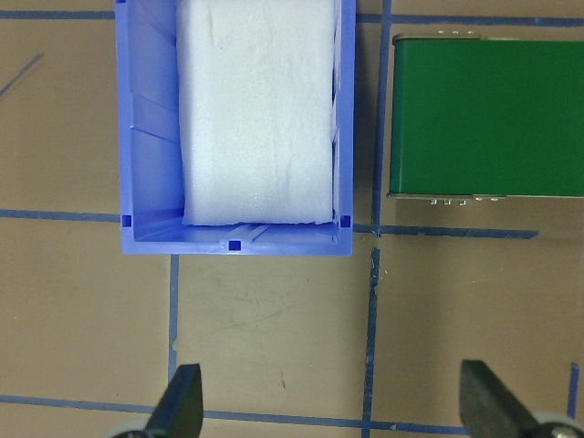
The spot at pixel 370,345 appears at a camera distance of 0.503 meters.
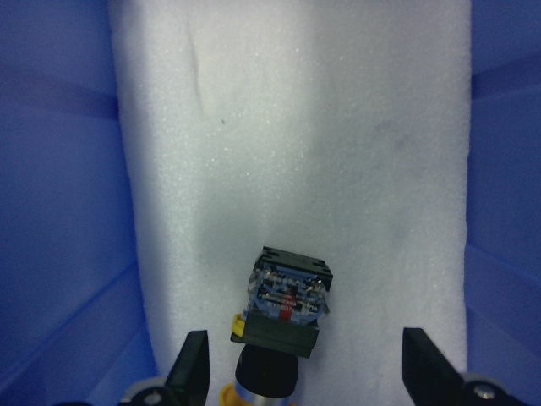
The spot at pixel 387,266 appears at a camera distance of 0.200 meters.
